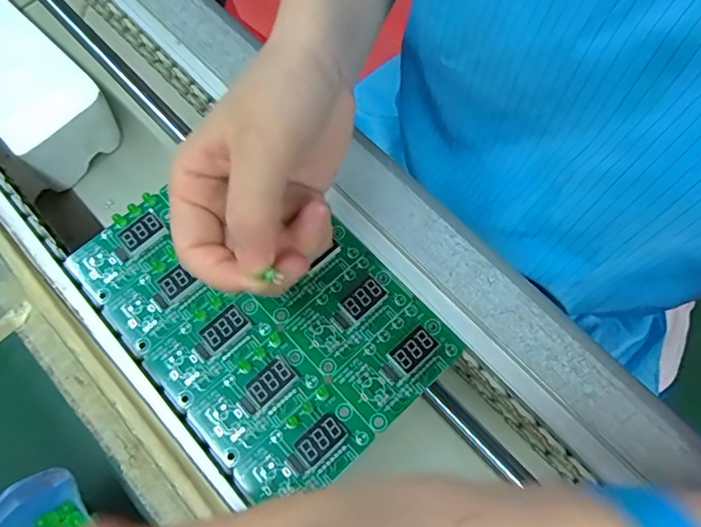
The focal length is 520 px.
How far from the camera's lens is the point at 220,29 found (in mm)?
334

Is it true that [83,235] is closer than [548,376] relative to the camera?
No

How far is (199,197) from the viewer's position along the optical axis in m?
0.222

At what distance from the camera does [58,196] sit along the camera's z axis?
1.374 ft

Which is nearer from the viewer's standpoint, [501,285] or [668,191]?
[668,191]

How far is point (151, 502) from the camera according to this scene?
0.233 meters

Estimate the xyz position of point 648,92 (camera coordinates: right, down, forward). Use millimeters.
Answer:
(114, -65, 200)

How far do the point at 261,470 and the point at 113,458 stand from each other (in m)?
0.068

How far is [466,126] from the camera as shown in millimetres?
295

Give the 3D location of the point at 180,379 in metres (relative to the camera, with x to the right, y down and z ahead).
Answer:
(-0.087, 0.059, 0.269)

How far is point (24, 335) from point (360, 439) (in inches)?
6.89

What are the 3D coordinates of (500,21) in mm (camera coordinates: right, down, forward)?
(65, -105, 227)

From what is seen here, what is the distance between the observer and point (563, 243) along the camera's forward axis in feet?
0.881

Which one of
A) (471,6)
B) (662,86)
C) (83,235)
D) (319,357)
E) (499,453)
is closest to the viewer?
(662,86)

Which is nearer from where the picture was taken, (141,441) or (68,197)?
(141,441)

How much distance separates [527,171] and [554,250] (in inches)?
1.72

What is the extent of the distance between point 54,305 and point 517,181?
250 millimetres

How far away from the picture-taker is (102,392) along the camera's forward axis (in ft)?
0.828

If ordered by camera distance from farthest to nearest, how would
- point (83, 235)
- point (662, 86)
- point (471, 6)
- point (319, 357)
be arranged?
point (83, 235) → point (319, 357) → point (471, 6) → point (662, 86)

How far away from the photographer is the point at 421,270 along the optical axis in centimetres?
27.9

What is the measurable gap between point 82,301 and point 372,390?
0.162m

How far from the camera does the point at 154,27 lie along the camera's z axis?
0.343m

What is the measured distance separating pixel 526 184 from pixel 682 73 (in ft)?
0.312
